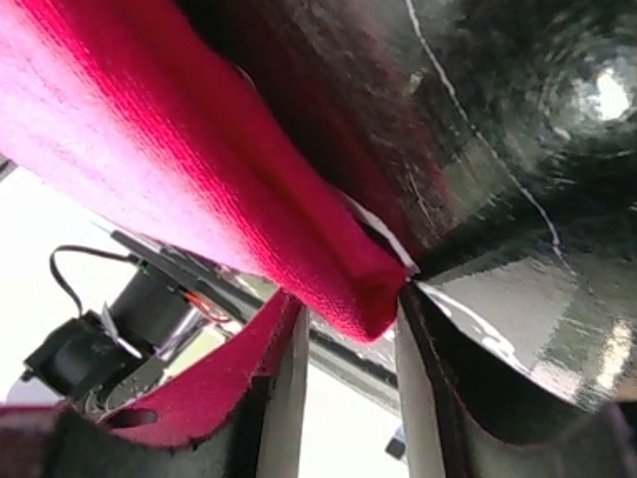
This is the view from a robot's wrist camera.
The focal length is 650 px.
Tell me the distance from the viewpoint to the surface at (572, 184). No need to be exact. 7 cm
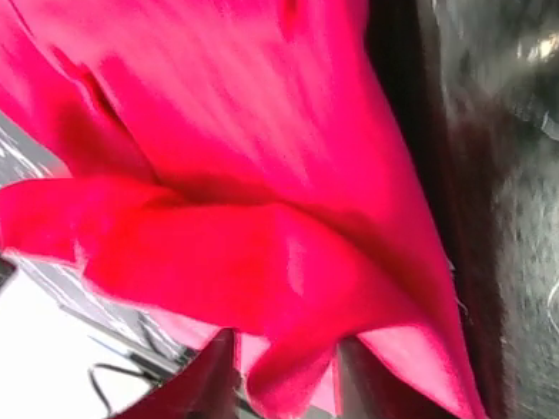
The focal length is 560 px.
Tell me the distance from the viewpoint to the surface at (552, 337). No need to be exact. 16 cm
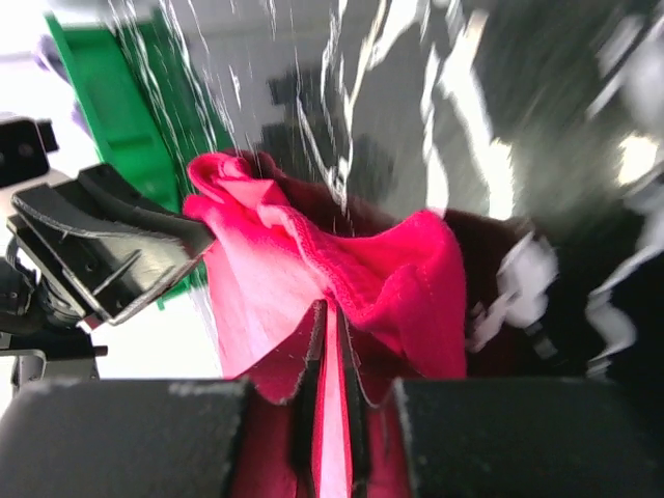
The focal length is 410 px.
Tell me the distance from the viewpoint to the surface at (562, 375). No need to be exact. 9 cm
